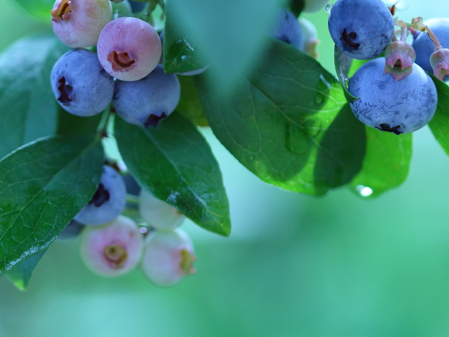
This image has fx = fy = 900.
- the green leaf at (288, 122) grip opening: 1.0 in.
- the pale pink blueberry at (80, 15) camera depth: 6.5 in.
